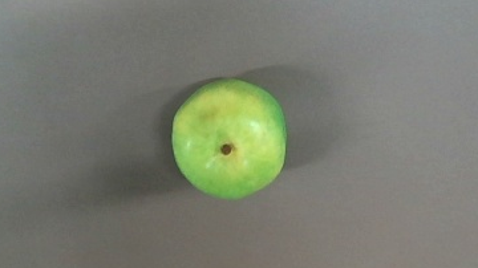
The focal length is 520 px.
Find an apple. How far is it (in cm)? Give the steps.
Pixel: (229, 137)
Edges: (229, 80), (229, 198)
Apparent span = 198 − 80 = 118 px
True span ≈ 8.0 cm
Depth = focal length × true span ÷ apparent span = 520 × 8.0 ÷ 118 = 35.3 cm
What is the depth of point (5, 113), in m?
0.40
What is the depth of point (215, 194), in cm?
35.4
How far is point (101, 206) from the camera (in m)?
0.43
